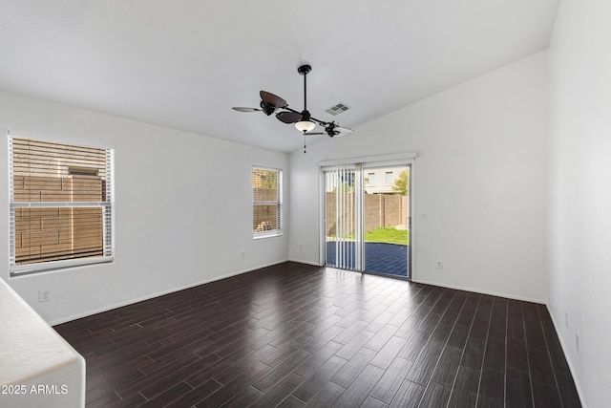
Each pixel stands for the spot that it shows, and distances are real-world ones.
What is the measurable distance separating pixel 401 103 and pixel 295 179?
2.73 metres

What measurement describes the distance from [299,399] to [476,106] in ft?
14.8

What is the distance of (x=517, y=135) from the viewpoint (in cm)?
404

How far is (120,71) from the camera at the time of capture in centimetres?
290

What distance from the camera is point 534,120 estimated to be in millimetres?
3924

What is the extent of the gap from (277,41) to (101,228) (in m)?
3.22

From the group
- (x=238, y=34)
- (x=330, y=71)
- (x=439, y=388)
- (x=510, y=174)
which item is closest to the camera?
(x=439, y=388)

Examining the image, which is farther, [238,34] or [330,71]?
[330,71]

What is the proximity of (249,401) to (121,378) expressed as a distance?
112 centimetres

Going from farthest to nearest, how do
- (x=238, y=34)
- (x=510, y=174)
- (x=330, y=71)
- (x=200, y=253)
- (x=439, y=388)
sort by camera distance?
1. (x=200, y=253)
2. (x=510, y=174)
3. (x=330, y=71)
4. (x=238, y=34)
5. (x=439, y=388)

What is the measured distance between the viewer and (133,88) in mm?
3229

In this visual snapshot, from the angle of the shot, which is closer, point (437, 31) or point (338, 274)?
point (437, 31)

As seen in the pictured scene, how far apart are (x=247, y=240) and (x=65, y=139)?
3.23 meters

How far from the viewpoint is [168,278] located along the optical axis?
441cm

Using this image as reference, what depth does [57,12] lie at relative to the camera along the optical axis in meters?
2.13

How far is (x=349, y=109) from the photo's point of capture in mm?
4660

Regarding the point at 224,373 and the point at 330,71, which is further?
the point at 330,71

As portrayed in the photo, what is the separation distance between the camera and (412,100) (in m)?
4.78

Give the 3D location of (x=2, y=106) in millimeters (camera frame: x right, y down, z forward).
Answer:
(-3163, -1016, 3010)

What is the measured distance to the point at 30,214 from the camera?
323 cm

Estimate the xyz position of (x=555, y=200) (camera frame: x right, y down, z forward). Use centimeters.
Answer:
(275, -4, 318)

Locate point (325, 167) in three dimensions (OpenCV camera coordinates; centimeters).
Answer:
(41, -76, 606)

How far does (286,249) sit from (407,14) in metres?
5.06
